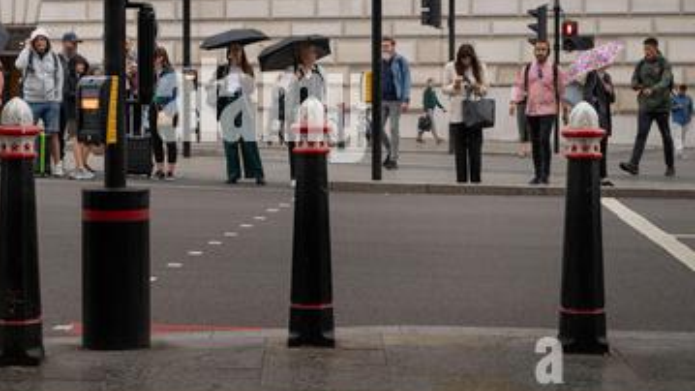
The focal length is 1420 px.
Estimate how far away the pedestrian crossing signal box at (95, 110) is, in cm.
737.5
